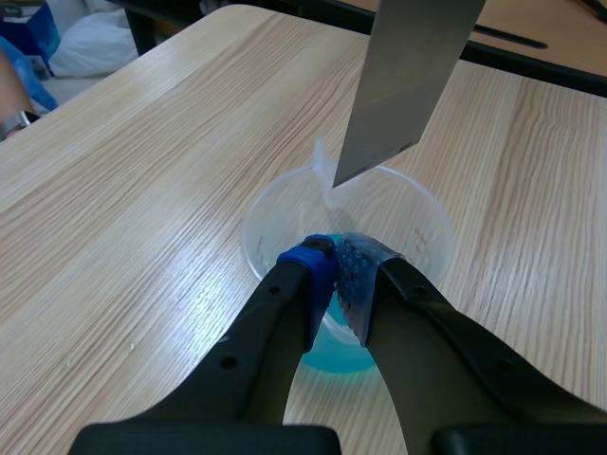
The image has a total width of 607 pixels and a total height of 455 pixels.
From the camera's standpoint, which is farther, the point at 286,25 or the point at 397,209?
the point at 286,25

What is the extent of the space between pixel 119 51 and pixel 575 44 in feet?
6.157

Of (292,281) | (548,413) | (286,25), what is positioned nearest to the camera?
(548,413)

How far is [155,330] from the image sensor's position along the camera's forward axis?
8.97 inches

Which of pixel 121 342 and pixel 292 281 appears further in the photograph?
pixel 121 342

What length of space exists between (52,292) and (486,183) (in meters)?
0.338

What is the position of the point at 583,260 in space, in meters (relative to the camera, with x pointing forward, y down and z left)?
(0.271, 0.018, -0.204)

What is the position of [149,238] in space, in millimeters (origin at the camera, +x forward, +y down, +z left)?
(270, 2, 114)

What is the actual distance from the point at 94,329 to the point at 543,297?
0.293 metres

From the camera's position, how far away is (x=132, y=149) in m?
0.327

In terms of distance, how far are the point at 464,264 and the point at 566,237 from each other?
0.092 meters

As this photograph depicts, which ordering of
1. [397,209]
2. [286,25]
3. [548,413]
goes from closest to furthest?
[548,413]
[397,209]
[286,25]

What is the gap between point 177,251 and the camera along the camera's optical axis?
264 mm

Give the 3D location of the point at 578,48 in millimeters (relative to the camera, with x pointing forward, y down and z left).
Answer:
(471, -239, -346)

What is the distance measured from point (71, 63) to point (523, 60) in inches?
77.16

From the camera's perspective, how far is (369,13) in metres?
0.508

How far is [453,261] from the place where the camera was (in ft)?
0.874

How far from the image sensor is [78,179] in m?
0.302

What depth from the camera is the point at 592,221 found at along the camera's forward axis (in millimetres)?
295

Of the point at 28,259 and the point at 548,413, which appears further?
the point at 28,259

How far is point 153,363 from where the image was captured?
21.6cm

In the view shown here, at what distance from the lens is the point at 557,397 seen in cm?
5.9

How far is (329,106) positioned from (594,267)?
26.4 centimetres
